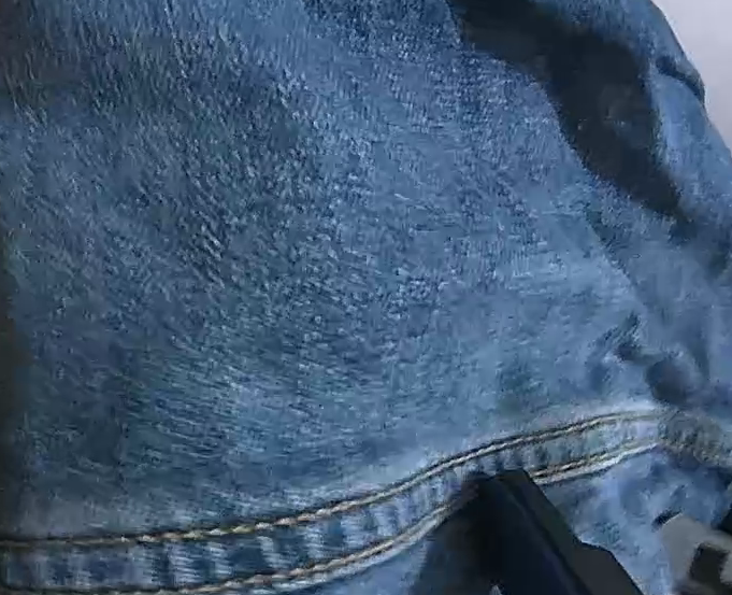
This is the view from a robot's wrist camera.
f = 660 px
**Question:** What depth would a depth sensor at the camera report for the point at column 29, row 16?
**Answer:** 8.3 cm

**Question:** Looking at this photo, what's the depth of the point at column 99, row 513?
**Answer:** 8.1 cm

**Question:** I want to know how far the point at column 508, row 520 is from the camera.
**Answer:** 10.2 cm

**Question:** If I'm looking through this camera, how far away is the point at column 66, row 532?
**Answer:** 8.0 cm

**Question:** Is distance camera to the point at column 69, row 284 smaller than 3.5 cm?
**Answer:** No

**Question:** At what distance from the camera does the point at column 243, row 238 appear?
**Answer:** 8.8 cm

